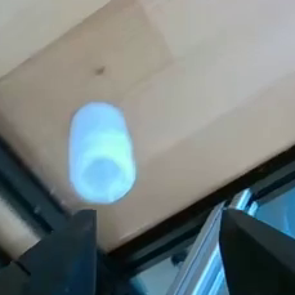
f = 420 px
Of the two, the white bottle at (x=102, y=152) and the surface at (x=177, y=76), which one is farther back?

the surface at (x=177, y=76)

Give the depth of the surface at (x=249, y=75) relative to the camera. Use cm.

about 26 cm

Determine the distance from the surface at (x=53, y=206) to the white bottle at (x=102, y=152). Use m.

about 0.08 m

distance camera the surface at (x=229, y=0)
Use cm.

about 24 cm

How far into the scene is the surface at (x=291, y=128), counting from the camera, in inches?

about 11 in

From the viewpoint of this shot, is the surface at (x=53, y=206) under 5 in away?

no

